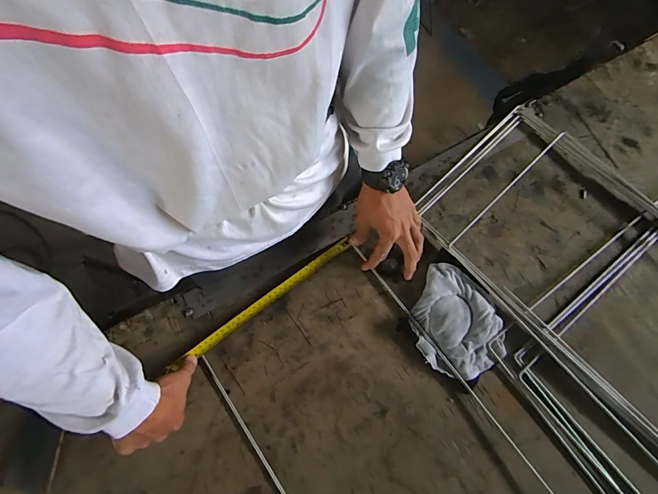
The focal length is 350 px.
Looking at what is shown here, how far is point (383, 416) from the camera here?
529 millimetres

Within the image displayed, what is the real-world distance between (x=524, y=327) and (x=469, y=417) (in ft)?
0.53

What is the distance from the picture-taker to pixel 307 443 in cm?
51.9

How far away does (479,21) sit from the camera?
65.31 inches

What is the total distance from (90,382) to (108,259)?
54.8 cm

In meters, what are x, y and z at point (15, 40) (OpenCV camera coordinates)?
(-0.123, -0.081, 0.139)

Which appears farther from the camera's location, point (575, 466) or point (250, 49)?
point (575, 466)

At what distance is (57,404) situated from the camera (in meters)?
0.33

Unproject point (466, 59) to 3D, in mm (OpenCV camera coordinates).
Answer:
(632, -857, 1623)

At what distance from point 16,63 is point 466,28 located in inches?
75.25

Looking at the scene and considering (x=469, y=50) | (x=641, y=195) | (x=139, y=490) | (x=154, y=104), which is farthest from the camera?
(x=469, y=50)

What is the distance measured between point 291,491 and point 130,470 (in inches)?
9.08

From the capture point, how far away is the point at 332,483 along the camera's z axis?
1.667ft

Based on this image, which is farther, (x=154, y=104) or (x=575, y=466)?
(x=575, y=466)

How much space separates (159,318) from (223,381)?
0.475ft

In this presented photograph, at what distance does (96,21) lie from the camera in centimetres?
14.6

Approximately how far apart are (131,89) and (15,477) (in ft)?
2.02

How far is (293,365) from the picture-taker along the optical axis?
54.8 cm

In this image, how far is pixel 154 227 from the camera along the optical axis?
296mm

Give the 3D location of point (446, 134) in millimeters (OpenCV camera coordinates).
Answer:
(518, -497, 1562)

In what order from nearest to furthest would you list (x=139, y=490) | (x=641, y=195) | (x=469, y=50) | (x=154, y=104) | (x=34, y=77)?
(x=34, y=77) → (x=154, y=104) → (x=139, y=490) → (x=641, y=195) → (x=469, y=50)

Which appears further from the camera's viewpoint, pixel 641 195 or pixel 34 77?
pixel 641 195

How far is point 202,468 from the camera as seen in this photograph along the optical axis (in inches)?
20.03
